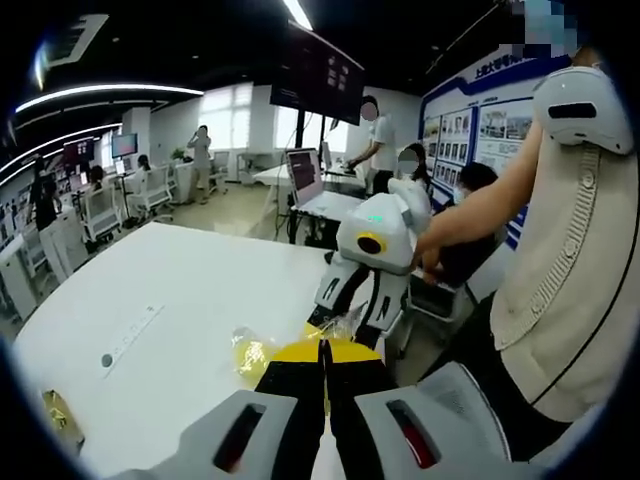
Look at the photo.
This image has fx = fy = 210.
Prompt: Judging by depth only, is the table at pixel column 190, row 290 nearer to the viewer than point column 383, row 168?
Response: yes

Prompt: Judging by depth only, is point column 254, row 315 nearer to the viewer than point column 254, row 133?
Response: yes

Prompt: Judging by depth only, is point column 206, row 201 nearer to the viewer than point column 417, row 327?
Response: no

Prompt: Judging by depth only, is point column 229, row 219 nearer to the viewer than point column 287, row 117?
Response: yes

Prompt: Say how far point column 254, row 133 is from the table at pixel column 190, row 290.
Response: roughly 4.85 metres

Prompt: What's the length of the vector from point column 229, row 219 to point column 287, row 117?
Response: roughly 2.82 metres

